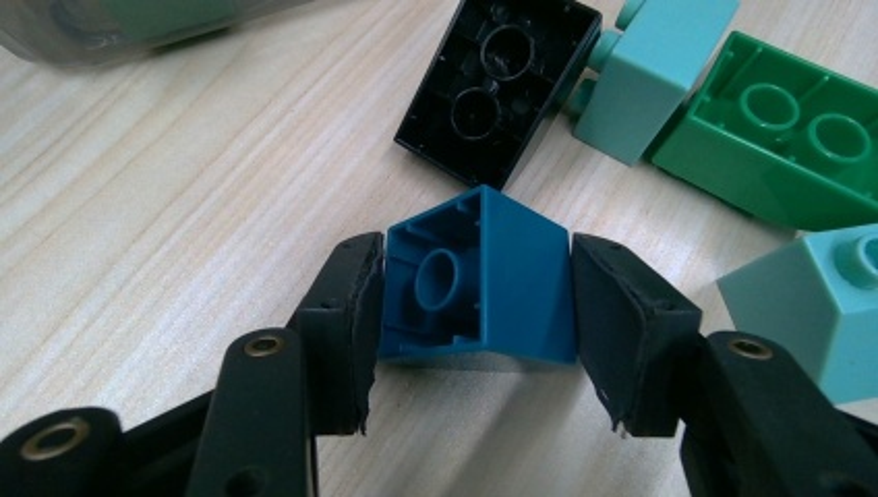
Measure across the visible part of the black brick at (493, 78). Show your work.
Actual span ≈ 3.0 cm
Edges: (437, 51), (547, 105)
Span in the image = √((547 − 437)² + (105 − 51)²) = 123 px
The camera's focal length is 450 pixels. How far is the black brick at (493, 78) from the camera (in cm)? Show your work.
Depth = focal length × actual span / span in the image = 450 × 3.0 / 123 = 11.0 cm
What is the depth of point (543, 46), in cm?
10.6
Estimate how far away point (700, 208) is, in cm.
12.1
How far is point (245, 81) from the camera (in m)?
0.137
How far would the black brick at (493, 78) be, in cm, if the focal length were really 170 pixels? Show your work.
Depth = focal length × actual span / span in the image = 170 × 3.0 / 123 = 4.1 cm
